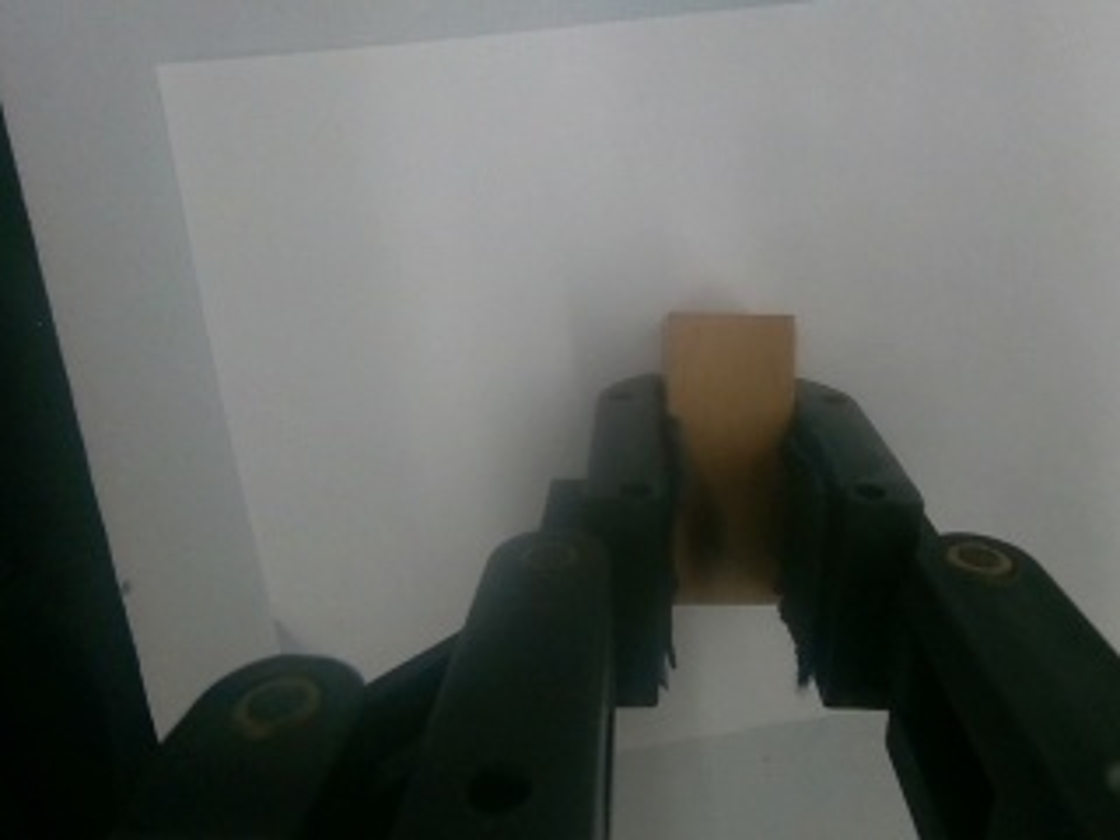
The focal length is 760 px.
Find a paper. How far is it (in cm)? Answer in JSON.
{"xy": [918, 173], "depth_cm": 11.2}
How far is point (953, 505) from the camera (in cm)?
11.9
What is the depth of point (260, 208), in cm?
10.5
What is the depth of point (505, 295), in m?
0.109
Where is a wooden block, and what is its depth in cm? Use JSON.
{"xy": [726, 351], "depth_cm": 8.9}
